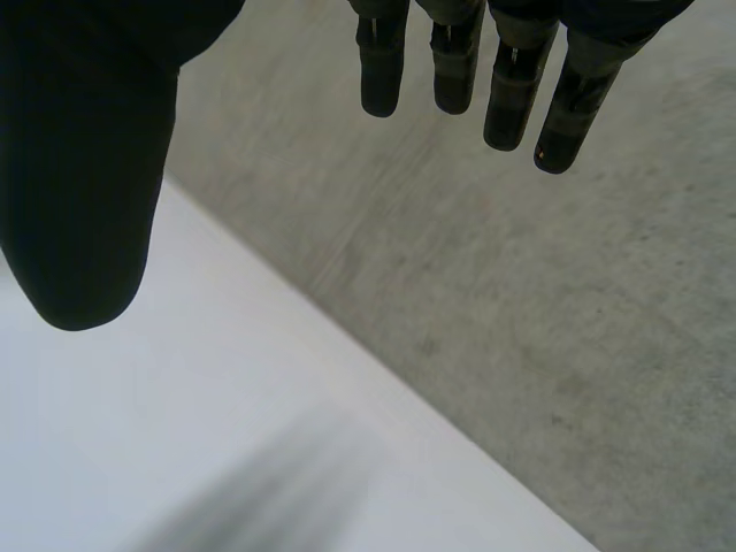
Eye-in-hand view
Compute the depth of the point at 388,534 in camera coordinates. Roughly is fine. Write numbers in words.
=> seventeen inches
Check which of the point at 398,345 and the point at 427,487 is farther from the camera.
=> the point at 398,345
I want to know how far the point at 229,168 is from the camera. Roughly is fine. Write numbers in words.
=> thirty-two inches
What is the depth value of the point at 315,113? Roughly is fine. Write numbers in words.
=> twenty-nine inches
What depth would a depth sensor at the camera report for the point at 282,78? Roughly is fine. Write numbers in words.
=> twenty-nine inches
